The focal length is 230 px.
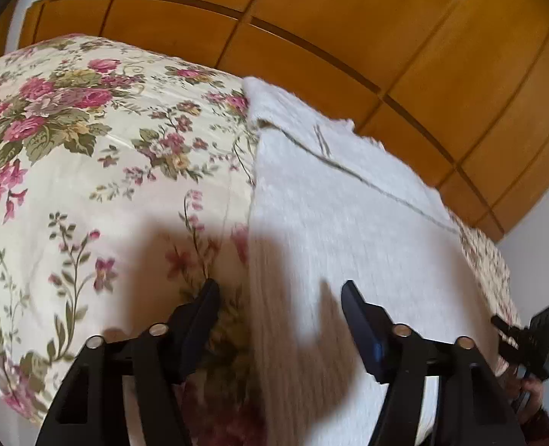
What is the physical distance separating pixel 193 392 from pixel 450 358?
10.6 cm

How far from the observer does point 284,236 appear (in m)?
0.170

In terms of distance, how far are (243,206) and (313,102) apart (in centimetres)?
47.7

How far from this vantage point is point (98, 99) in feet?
0.568

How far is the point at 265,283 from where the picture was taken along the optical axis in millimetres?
137

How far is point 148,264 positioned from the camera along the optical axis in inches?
4.29

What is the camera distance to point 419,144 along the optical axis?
1.903ft

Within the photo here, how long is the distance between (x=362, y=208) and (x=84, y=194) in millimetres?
262

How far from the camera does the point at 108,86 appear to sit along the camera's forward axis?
0.641ft

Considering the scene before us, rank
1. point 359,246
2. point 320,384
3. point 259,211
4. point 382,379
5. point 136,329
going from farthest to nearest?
1. point 359,246
2. point 259,211
3. point 320,384
4. point 136,329
5. point 382,379

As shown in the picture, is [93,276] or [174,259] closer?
[93,276]

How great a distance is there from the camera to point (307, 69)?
0.476 meters

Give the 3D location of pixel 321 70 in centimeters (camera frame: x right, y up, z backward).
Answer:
(11.1, 37.3, -47.4)

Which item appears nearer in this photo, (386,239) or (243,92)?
(386,239)

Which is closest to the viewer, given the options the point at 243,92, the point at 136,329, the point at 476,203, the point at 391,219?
the point at 136,329

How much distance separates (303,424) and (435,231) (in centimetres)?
38.5

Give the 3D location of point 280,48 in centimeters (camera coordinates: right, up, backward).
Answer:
(1.1, 41.2, -44.3)

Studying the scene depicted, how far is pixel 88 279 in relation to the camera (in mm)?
86

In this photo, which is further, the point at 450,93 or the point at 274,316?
the point at 450,93

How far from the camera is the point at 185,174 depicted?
0.552ft

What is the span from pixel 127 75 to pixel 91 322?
31.6 cm

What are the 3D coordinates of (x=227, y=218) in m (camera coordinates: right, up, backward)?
(-0.033, 0.003, -0.162)

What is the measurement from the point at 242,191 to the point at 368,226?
0.137 meters
